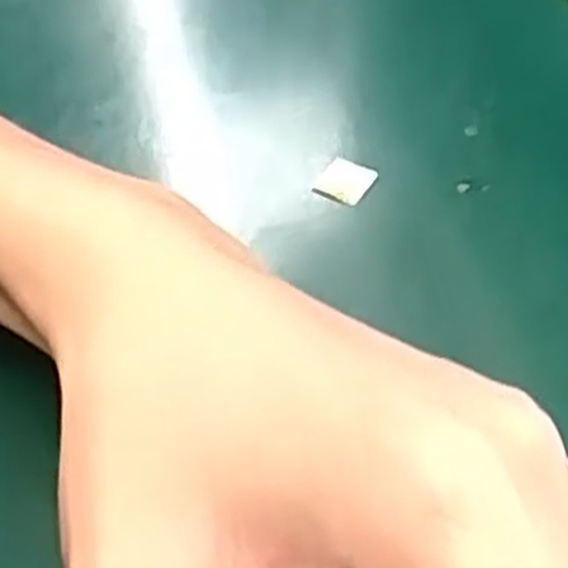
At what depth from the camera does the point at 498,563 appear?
0.14 metres

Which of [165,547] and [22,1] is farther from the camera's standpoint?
[22,1]

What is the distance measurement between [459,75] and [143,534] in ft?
0.67

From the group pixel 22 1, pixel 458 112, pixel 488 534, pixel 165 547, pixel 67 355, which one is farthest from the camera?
pixel 22 1

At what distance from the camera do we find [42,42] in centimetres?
34.5

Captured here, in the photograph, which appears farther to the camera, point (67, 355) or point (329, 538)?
point (67, 355)

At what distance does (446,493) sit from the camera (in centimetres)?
14.4

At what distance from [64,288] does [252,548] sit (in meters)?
0.07

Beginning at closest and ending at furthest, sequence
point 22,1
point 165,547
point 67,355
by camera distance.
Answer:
point 165,547, point 67,355, point 22,1

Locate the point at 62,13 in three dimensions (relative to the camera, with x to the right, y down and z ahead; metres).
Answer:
(-0.084, -0.103, 0.353)

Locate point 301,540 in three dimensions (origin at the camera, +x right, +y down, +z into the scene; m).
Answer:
(0.003, 0.041, 0.156)

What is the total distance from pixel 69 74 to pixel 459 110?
0.14m

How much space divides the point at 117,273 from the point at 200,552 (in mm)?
63

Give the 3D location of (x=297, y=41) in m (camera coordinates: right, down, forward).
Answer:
(0.005, -0.100, 0.376)

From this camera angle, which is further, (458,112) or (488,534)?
(458,112)

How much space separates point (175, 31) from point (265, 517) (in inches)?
11.79

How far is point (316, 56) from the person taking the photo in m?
0.37

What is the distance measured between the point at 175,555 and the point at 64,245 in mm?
75

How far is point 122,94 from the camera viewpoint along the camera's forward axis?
319 mm

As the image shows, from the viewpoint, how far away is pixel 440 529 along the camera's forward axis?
0.471ft

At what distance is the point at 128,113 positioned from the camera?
1.021 ft

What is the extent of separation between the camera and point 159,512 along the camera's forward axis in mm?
167

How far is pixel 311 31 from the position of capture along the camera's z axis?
1.224 feet
